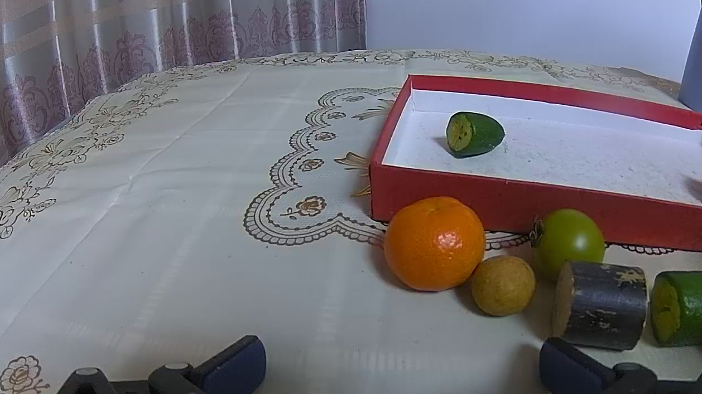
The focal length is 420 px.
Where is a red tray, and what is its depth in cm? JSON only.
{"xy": [633, 163], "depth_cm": 29.5}
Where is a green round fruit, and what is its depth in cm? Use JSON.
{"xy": [565, 236], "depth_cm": 17.3}
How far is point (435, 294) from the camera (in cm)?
18.2
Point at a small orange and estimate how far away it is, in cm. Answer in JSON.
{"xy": [435, 241], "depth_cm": 16.7}
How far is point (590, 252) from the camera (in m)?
0.172
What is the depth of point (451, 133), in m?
0.283
